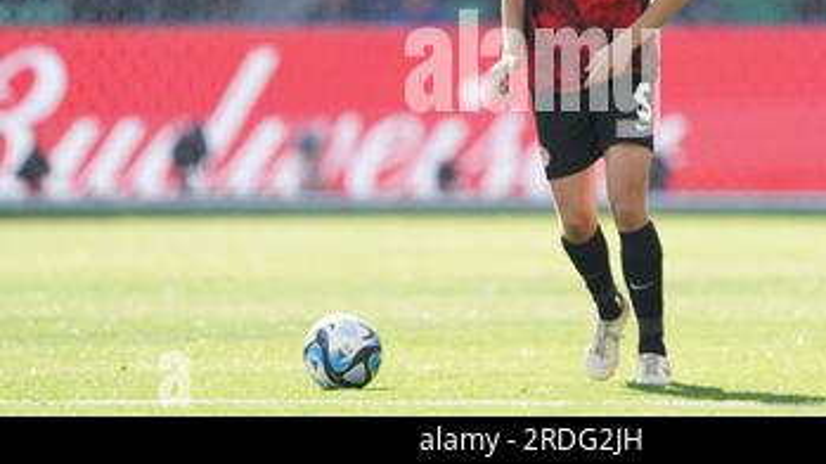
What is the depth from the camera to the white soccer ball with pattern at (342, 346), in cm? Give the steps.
Opposite edges: (302, 351), (383, 351)
True span across the view ≈ 31.3 cm
Apparent span = 383 − 302 = 81 px
Focal length ≈ 4950 px
Distance = focal length × true span ÷ apparent span = 4950 × 31.3 ÷ 81 = 1912.8 cm
